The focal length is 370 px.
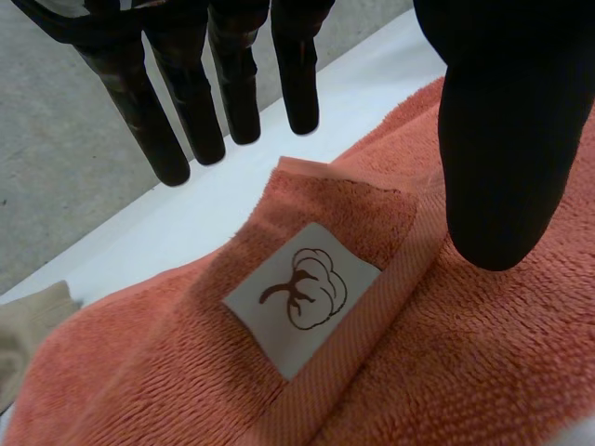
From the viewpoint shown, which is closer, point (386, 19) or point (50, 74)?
point (50, 74)

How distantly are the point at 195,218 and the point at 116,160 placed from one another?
313 millimetres

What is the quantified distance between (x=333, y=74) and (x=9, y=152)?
0.49 meters

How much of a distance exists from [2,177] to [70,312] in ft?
1.13

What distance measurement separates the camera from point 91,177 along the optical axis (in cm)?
55.4

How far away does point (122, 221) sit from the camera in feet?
1.65

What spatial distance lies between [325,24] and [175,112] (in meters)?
0.36

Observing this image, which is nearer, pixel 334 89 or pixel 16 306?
pixel 16 306

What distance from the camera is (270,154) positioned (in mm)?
390

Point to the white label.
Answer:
(299, 297)

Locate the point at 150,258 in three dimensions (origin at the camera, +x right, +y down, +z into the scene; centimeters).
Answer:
(-12.8, 2.8, 31.4)

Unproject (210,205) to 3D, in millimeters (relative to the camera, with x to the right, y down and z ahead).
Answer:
(-84, -19, 348)

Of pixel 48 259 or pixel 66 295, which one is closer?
pixel 66 295

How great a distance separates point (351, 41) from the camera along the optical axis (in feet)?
2.50

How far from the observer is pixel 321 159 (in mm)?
302

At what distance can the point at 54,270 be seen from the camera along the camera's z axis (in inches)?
18.69

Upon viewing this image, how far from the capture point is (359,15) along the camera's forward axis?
0.76 meters

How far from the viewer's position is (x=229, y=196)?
13.52 inches
